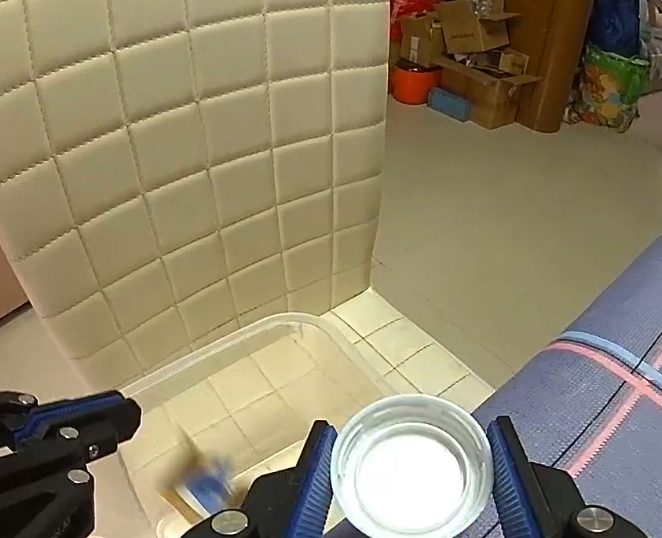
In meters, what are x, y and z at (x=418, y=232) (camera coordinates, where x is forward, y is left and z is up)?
(1.482, -0.271, 0.113)

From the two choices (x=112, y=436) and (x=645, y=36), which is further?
(x=645, y=36)

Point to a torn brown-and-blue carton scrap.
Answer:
(199,484)

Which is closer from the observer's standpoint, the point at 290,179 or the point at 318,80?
the point at 318,80

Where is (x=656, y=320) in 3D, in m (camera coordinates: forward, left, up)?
(0.206, -0.165, -0.024)

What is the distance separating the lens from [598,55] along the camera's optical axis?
1.970m

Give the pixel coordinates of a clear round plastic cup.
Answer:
(407,476)

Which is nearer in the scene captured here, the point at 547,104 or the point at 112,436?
the point at 112,436

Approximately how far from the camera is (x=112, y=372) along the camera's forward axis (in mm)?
452

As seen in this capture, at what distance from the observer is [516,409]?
17.9 cm

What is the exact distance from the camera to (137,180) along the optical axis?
0.372 meters

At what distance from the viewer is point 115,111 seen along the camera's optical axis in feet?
1.088

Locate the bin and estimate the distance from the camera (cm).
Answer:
(252, 334), 39.8 cm

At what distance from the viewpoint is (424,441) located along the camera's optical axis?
116mm

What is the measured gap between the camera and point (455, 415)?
0.377 ft

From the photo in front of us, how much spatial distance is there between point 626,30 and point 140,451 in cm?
266.9

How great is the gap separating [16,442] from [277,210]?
1.204 ft

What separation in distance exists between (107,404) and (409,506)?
12.6 cm

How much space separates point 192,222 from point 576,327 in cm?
33.3

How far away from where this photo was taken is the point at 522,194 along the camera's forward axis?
1650mm
